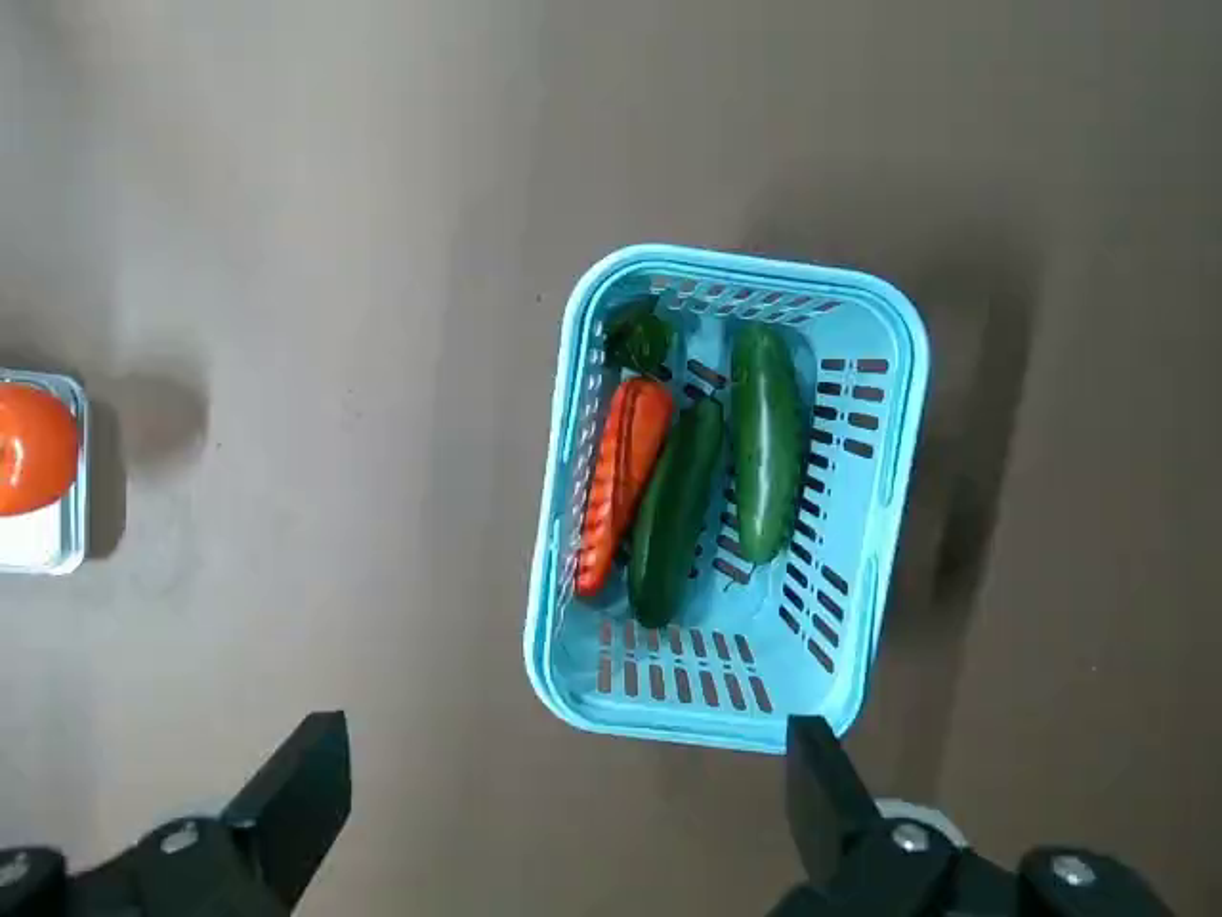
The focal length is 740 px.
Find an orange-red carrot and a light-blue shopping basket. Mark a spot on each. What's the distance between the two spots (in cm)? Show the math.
Orange-red carrot: pixel (617, 476), depth ≈ 52.0 cm
Light-blue shopping basket: pixel (686, 677), depth ≈ 48.6 cm
Offset in the image plane ≈ 13.9 cm
Depth offset = 52.0 - 48.6 = 3.4 cm
Straight-line distance = √(offset in the image plane² + depth offset²) = √(13.9² + 3.4²) = 14.3 cm
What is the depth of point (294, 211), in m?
0.528
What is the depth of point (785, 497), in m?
0.523
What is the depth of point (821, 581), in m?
0.483
